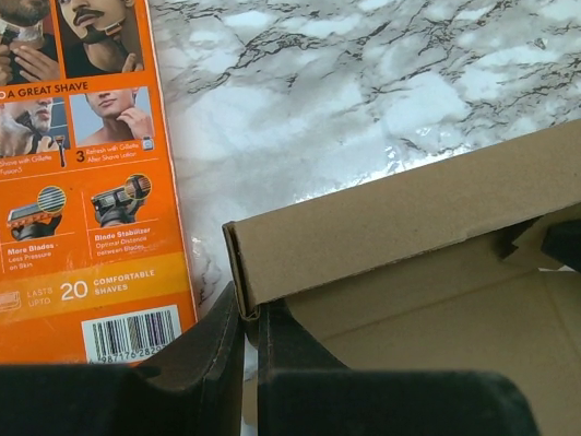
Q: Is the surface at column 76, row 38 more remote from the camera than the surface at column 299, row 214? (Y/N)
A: Y
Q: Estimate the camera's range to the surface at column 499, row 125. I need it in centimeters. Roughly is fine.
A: 22 centimeters
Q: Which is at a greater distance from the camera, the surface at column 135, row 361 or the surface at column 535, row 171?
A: The surface at column 135, row 361
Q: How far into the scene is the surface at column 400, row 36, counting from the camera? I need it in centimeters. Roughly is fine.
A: 22 centimeters
